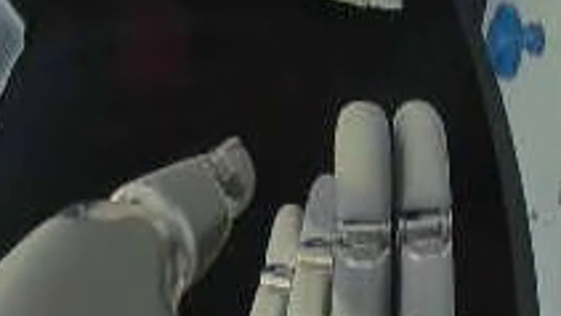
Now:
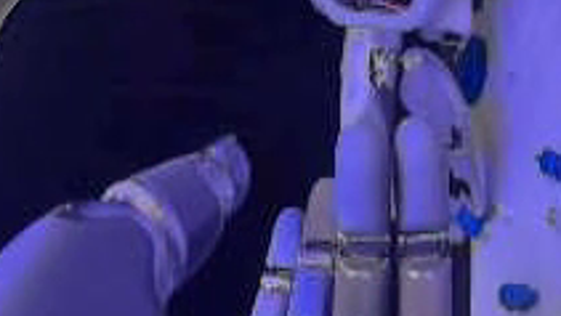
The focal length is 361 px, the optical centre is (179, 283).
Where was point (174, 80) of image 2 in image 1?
[186, 107]
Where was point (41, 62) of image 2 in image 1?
[50, 112]
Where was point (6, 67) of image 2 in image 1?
[16, 124]
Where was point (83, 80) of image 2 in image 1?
[95, 124]
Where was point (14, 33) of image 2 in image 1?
[20, 88]
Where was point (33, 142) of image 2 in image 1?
[51, 195]
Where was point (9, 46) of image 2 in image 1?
[17, 102]
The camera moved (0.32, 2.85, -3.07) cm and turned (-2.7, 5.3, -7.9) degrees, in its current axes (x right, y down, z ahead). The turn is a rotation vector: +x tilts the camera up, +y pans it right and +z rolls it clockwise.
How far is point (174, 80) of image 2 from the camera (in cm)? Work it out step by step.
Same point in image 1: (186, 107)
Lens distortion: too large to triangulate
Depth ≈ 97.6 cm
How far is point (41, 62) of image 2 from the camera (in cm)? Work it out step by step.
Same point in image 1: (50, 112)
Lens distortion: too large to triangulate
Depth ≈ 117.5 cm
